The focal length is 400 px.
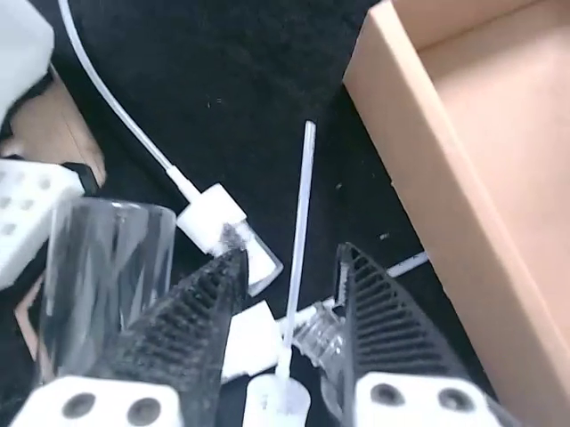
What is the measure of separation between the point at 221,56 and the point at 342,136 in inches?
2.56

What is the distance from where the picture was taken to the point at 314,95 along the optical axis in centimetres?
18.0

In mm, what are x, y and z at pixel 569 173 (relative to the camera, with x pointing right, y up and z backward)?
(129, 16, -181)

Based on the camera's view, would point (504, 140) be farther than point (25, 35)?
Yes

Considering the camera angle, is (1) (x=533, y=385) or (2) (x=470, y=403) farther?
(1) (x=533, y=385)

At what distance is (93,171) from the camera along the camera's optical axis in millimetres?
172

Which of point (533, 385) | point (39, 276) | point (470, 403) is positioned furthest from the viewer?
point (39, 276)

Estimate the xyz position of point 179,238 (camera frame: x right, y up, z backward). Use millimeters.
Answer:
(-43, -13, -170)

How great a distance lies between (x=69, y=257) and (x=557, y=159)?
0.671ft

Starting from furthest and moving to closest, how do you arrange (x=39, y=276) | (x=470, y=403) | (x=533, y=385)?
(x=39, y=276), (x=533, y=385), (x=470, y=403)

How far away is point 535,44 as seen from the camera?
0.616 feet

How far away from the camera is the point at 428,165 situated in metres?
0.136

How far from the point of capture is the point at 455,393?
0.252 ft

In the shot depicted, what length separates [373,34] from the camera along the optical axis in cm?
13.3

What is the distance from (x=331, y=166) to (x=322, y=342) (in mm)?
73

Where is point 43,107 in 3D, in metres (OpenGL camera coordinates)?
(-0.102, 0.044, -0.175)

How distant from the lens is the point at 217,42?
0.598 ft

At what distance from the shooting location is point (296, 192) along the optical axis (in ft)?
0.571

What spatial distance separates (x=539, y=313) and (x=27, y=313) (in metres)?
0.183

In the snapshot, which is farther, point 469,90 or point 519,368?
point 469,90

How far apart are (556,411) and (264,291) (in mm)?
105

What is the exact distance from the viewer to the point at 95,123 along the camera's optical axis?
0.175 m

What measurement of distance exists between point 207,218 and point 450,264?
9.3cm
